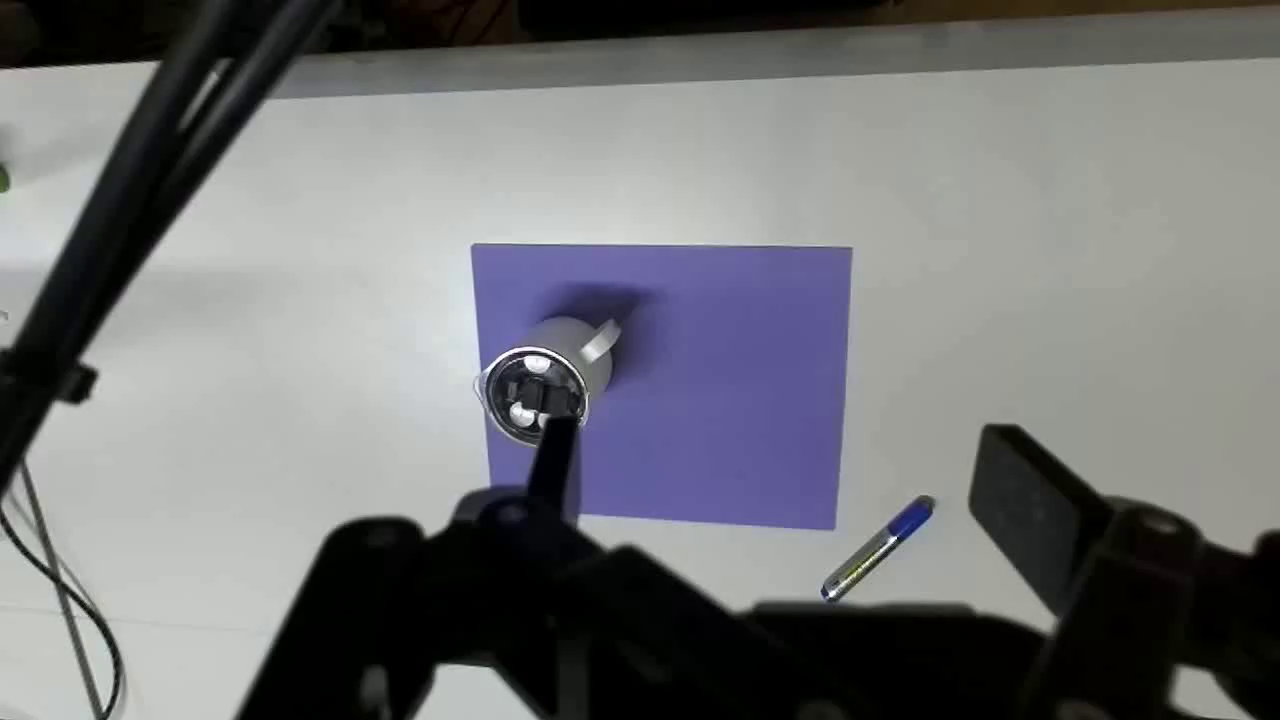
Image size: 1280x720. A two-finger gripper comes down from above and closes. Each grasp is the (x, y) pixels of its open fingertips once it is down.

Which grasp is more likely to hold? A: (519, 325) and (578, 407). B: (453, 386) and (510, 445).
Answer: A

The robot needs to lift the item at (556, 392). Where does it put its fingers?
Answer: [[523, 322], [578, 407]]

